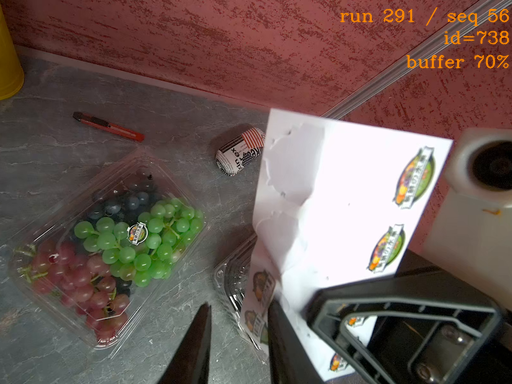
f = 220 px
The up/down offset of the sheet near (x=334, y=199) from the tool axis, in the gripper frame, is 2 in up.
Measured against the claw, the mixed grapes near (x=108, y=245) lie left.
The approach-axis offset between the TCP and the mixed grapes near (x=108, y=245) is 5 in.
